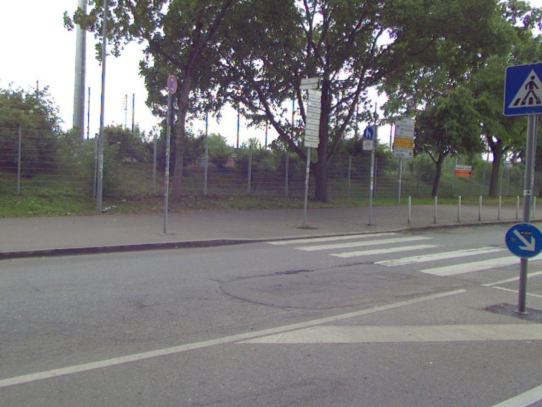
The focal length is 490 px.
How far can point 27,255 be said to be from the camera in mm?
8545

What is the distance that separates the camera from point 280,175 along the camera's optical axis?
87.3ft

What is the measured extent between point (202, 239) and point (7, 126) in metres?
9.71

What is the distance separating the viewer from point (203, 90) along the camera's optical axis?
20.4 m

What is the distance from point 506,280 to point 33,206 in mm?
12063

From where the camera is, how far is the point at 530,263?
1033 cm

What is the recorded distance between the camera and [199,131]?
980 inches

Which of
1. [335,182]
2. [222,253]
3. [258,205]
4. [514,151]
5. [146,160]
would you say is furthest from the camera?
[514,151]

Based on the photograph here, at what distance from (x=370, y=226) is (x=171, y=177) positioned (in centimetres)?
726

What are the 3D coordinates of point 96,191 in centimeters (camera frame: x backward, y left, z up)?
(-1495, 550, 34)

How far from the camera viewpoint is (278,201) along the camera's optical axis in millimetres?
20912

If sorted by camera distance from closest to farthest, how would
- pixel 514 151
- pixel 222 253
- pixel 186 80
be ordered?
1. pixel 222 253
2. pixel 186 80
3. pixel 514 151

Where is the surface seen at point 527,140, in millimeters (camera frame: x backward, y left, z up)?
(-43837, -20692, 5042)

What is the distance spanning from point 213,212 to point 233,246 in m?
5.93

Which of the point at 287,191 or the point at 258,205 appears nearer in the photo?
the point at 258,205

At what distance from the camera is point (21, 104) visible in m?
18.0

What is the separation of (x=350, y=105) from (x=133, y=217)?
13.3 meters

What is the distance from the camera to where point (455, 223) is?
18452 millimetres

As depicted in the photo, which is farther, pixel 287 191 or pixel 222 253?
pixel 287 191

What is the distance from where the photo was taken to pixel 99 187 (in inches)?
651

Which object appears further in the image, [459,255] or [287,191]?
[287,191]

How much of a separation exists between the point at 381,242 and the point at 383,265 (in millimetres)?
3307

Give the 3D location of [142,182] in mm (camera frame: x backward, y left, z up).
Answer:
(-19176, 5110, 810)
